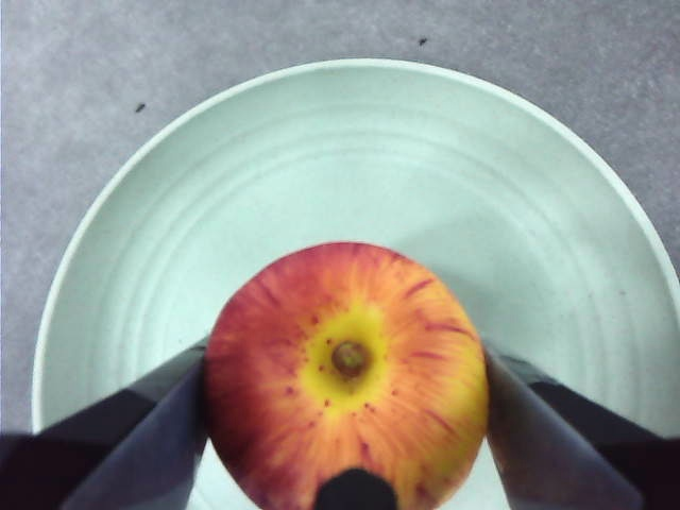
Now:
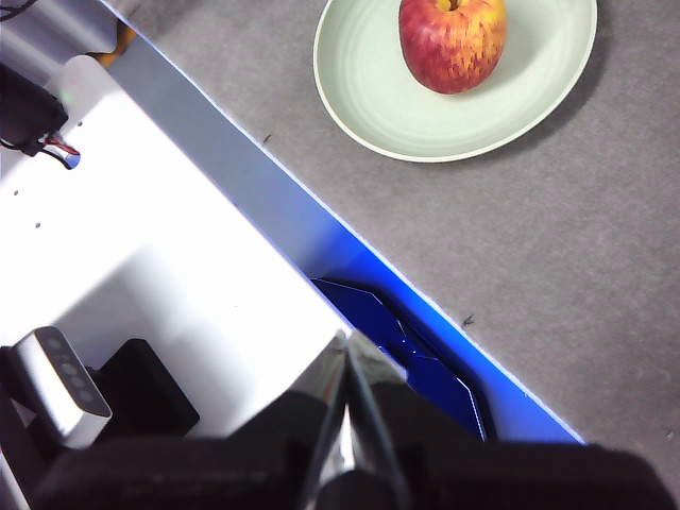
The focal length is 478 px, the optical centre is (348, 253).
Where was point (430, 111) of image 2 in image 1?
hidden
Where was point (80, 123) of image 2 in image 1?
out of view
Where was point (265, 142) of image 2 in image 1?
out of view
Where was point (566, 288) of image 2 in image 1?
out of view
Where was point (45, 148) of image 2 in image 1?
out of view
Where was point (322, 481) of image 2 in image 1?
on the gripper
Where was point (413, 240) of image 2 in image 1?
out of view
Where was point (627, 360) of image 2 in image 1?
out of view
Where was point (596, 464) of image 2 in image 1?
on the gripper
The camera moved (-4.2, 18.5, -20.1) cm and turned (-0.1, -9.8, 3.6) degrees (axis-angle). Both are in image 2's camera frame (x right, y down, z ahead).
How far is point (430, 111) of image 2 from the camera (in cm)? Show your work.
In image 1: hidden, so can't triangulate
Depth by eye: about 35.9 cm
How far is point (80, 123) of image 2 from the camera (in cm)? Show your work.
In image 1: out of view, so can't triangulate
Depth by eye: about 46.1 cm
